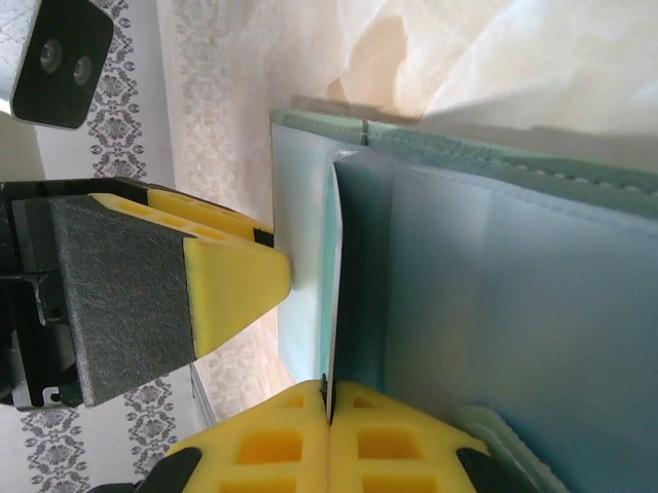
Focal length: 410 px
* **the spot at column 2, row 216/the holder near column 494, row 154 farther from lens:** The spot at column 2, row 216.
* **3D dist the spot at column 539, row 192 to the holder near column 494, row 154:** 1.1 cm.
* **the spot at column 459, row 387 z-depth:** 8.0 cm.
